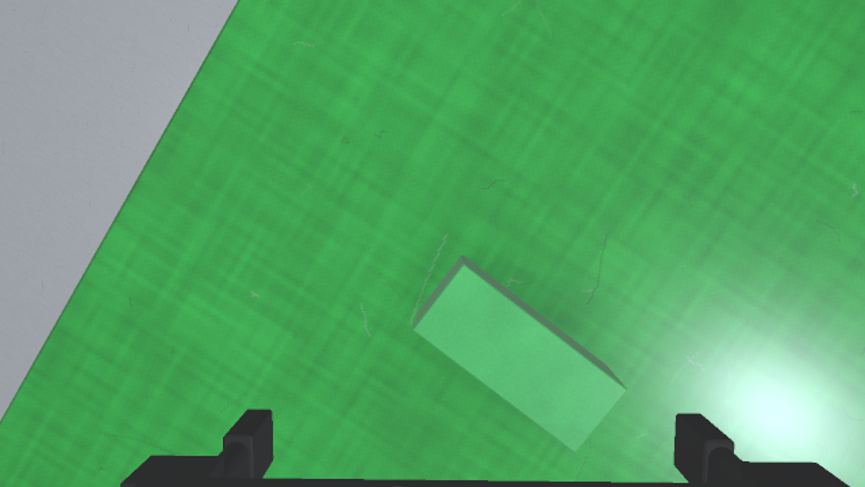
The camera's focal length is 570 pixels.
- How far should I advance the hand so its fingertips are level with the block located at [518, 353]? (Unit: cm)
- 5 cm
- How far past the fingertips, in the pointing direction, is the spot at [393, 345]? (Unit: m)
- 0.09 m
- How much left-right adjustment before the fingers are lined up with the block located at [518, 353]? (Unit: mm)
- right by 20 mm
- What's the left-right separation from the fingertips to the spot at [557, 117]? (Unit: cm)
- right by 4 cm
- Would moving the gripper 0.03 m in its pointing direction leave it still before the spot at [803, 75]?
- yes
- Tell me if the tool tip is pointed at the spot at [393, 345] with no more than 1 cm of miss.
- no
